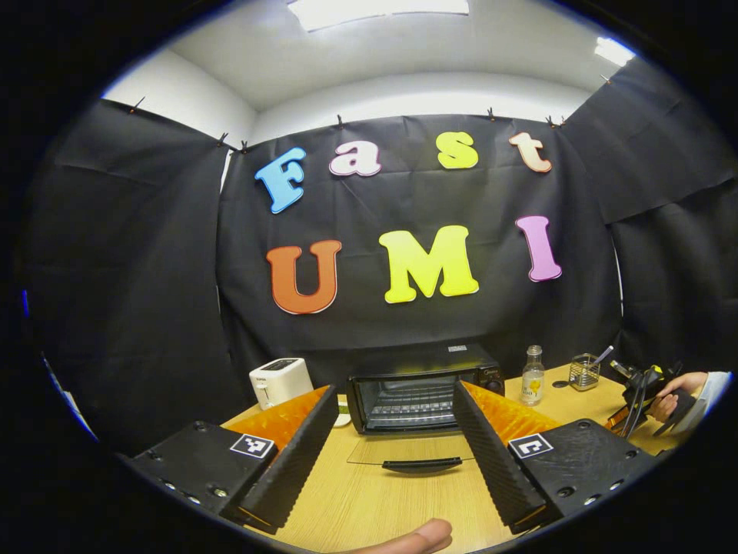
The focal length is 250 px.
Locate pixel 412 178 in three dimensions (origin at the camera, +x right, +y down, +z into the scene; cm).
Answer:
(16.2, -44.6, 89.0)

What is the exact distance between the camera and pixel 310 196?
0.94m

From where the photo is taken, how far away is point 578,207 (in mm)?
722

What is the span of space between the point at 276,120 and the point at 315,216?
114.1 centimetres

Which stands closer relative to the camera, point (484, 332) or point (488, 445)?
point (488, 445)

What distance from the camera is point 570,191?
0.74m

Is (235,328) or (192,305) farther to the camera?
(235,328)

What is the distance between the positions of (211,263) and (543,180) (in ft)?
4.67

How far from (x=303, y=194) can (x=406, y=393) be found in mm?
911

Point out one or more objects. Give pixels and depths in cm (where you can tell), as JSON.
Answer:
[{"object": "wooden table", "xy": [371, 508]}, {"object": "white toaster", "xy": [280, 381], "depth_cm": 58.6}, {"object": "wire holder", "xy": [585, 371]}, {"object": "black electric oven", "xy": [421, 385], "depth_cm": 62.2}, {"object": "small bottle", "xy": [531, 377], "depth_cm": 43.5}]

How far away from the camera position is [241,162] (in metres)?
0.98

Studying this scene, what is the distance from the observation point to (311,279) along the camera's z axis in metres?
0.89

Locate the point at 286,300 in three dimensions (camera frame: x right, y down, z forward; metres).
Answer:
(-0.313, 0.098, 0.886)

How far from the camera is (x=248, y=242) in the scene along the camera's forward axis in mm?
921

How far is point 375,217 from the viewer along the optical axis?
0.90m

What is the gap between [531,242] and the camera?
0.75 metres

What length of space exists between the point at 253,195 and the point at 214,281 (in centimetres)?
46.0
